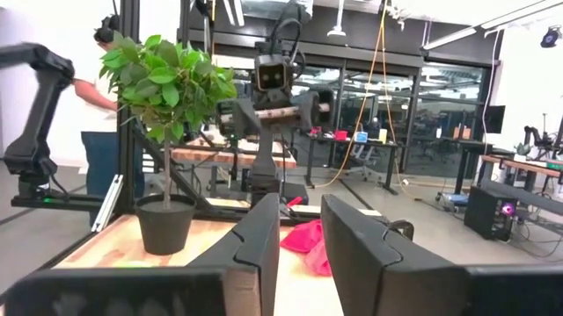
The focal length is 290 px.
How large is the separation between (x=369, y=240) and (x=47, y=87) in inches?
35.86

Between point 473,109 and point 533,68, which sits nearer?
point 533,68

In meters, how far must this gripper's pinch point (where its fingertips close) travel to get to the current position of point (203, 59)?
0.45

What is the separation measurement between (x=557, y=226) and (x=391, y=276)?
4.19 m

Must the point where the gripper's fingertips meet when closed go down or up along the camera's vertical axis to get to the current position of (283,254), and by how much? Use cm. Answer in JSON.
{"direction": "down", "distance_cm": 19.5}

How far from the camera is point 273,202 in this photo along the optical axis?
0.10 m

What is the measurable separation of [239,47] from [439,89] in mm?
3554

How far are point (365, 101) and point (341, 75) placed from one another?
0.61 metres

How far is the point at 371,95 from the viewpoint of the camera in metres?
4.99

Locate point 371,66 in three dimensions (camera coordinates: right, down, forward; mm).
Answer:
(1595, -1557, 4917)

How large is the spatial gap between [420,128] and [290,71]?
525.5 cm

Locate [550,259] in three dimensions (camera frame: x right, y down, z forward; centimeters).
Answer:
(257.1, 97.4, 269.6)

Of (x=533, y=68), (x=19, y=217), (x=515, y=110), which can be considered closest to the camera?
(x=19, y=217)

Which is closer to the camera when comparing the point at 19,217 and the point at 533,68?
the point at 19,217

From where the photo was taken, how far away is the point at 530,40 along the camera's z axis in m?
4.43

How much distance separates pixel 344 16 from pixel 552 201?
12.493ft

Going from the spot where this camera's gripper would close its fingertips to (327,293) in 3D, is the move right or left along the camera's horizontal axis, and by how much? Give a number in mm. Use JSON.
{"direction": "right", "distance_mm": 76}

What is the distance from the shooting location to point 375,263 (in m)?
0.07

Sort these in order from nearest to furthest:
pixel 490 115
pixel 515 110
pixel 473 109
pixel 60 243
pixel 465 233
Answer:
pixel 60 243 < pixel 465 233 < pixel 490 115 < pixel 515 110 < pixel 473 109

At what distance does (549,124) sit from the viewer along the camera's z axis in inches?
167.78

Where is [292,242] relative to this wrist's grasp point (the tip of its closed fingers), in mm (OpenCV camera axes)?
(21, 181, 556)

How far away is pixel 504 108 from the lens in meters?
3.49

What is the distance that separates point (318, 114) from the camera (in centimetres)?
43.6

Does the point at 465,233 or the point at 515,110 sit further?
the point at 515,110

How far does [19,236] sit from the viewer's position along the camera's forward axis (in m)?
2.29

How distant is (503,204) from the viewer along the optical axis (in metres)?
3.02

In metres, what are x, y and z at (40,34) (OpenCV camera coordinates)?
(-2.834, -1.458, 3.389)
